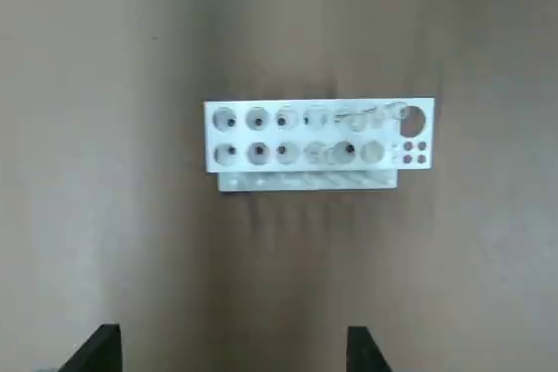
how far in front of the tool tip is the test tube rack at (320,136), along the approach 23.3 cm.
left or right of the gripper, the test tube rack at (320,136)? I'm going with right.
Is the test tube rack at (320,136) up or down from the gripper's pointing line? Move the gripper up.
